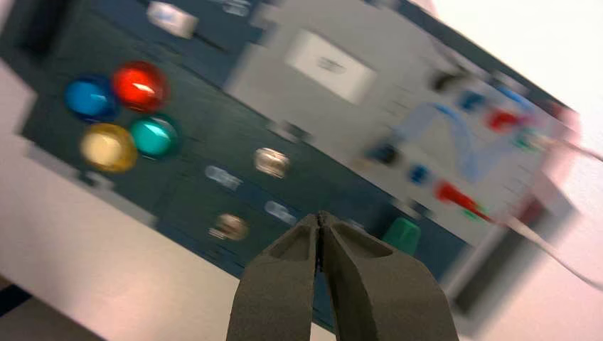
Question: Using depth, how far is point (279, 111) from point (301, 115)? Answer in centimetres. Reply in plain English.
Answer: approx 1.5 cm

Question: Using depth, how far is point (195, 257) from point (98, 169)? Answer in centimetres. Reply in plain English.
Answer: approx 13.9 cm

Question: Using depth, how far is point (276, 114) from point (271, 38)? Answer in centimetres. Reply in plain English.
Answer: approx 5.0 cm

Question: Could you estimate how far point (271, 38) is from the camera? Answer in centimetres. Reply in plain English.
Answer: 19.8 cm.

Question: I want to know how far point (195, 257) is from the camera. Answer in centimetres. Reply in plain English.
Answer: Approximately 31.2 cm.

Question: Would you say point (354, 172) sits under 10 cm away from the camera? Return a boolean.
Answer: false

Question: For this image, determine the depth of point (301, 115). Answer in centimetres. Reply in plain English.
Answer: I'd estimate 20.5 cm.

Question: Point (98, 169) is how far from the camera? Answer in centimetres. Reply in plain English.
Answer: 21.3 cm or so.

